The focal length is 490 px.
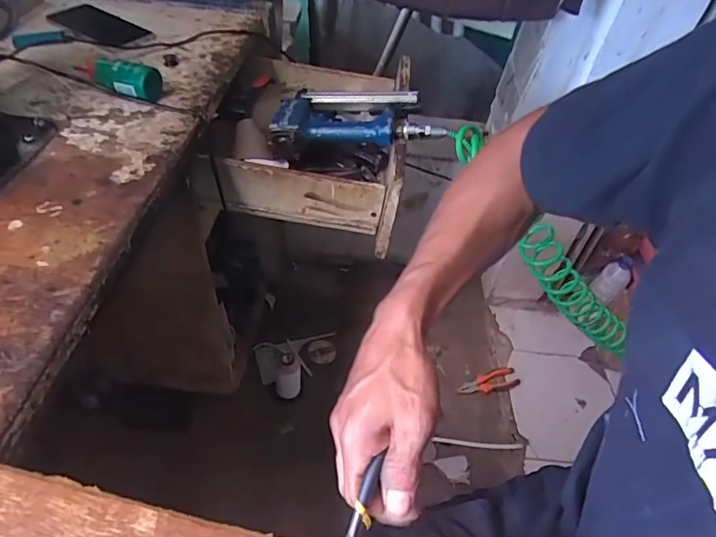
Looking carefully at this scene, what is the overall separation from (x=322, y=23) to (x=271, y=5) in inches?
34.60

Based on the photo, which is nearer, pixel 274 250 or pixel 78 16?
pixel 78 16

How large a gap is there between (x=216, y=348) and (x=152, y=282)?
0.858 ft

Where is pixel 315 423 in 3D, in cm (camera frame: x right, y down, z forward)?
(-9.4, 33.9, 107.8)

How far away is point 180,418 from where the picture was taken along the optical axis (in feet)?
3.532

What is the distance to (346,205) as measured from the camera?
2.321 feet

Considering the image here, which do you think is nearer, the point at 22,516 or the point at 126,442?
the point at 22,516

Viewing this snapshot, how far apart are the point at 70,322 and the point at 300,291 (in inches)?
37.97

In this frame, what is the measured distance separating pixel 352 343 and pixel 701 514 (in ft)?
3.483

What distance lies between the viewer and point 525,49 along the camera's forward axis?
44.05 inches

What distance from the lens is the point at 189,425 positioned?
1.073 meters

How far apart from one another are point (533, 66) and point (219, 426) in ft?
3.389

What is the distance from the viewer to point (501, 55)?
1783mm

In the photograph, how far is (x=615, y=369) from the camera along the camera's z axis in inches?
50.58

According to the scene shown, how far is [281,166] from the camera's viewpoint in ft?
2.301

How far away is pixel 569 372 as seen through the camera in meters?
1.286

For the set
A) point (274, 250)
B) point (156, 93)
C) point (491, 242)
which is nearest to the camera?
point (491, 242)

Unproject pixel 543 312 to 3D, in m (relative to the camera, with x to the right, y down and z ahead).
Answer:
(0.540, 0.127, 1.431)

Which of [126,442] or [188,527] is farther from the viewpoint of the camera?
[126,442]

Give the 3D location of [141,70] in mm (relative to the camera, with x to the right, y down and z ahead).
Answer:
(-266, -243, 604)

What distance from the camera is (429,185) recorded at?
1317 mm

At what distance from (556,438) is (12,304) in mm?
1098

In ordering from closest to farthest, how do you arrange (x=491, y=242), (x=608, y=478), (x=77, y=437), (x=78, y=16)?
(x=608, y=478) < (x=491, y=242) < (x=78, y=16) < (x=77, y=437)
